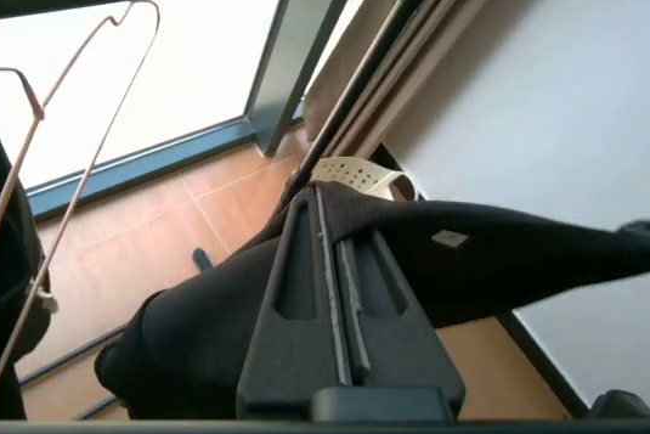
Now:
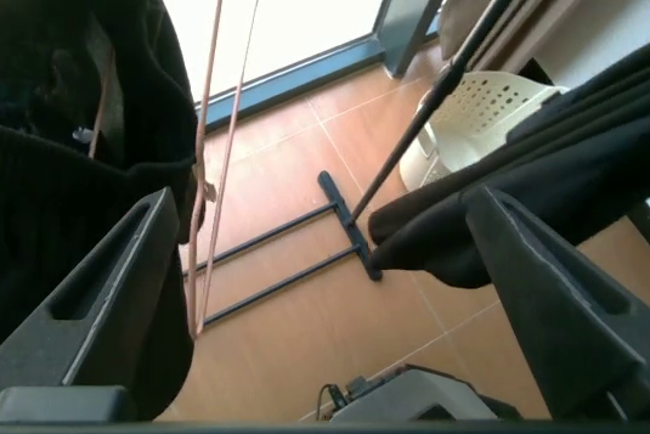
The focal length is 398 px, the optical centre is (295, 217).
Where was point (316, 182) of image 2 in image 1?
[190, 260]
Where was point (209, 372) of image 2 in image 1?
out of view
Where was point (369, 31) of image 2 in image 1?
[241, 113]
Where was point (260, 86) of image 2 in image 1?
[131, 163]
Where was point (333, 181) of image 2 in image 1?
[208, 259]
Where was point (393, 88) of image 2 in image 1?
[264, 165]
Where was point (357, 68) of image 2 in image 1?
[230, 147]
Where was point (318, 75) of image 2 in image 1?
[192, 153]
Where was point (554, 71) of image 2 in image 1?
[399, 155]
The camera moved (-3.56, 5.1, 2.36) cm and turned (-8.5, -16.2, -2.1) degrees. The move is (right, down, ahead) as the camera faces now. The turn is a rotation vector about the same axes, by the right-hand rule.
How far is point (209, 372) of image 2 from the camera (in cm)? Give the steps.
In image 1: out of view, so can't triangulate
Depth by eye: about 119.1 cm
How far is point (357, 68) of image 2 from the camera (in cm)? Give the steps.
In image 1: (230, 147)
Lens distortion: small
Without the rotation = (230, 147) rotated by (8.5, 16.2, 2.1) degrees = (347, 84)
Disparity in y = 84 - 68 = 16 px
Pixels from centre = 84 - 217 = -133 px
Depth = (focal length * move down - pixels from centre * move ahead) / disparity = (398 * 5.1 - (-133) * 2.36) / 16 = (2029.8 - (-313.88)) / 16 = 2343.68 / 16 = 146.5 cm
